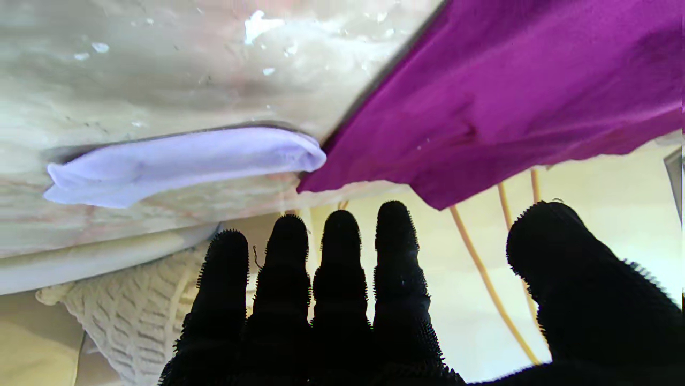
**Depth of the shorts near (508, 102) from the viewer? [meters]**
0.190

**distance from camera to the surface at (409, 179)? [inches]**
13.1

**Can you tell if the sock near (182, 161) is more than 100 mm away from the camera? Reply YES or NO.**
YES

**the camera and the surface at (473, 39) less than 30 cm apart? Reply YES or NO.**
YES

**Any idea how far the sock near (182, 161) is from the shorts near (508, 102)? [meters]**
0.221

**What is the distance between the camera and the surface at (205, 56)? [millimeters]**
120

